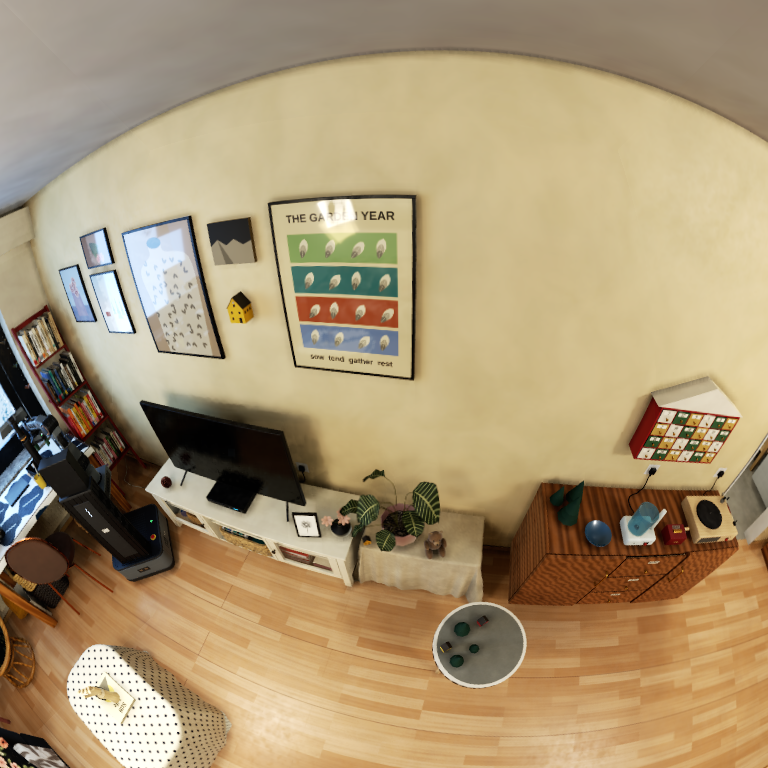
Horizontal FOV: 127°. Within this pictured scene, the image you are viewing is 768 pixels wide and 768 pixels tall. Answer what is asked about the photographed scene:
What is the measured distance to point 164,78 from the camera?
590mm

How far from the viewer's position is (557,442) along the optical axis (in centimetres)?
147.2

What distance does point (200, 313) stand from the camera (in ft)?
4.93

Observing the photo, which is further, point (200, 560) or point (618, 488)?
point (200, 560)

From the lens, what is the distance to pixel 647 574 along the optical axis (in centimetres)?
127.6

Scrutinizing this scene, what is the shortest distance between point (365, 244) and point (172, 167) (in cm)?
95.9

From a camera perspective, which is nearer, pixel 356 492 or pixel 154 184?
pixel 154 184

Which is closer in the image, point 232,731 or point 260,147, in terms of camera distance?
point 260,147

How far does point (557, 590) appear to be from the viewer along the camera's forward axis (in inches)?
58.50

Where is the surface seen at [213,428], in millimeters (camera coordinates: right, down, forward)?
(-880, 230, 1629)

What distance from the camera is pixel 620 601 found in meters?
1.51

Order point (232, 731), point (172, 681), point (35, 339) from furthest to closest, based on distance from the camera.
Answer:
1. point (35, 339)
2. point (172, 681)
3. point (232, 731)

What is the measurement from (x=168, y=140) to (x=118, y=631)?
2.96 m

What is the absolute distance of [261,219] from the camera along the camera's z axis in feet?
3.87

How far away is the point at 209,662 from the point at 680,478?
118.11 inches

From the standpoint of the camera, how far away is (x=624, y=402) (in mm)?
1257

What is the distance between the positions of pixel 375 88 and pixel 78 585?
3.62 meters

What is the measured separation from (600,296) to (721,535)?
1.50 meters

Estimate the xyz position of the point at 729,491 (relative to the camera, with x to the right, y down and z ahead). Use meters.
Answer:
(3.447, 1.073, 2.090)

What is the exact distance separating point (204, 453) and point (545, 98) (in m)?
2.28

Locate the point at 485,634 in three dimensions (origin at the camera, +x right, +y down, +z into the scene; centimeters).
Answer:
(46.7, 115.1, 125.3)

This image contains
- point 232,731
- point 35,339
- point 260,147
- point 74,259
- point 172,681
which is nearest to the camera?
point 260,147

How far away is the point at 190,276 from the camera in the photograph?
138.7cm
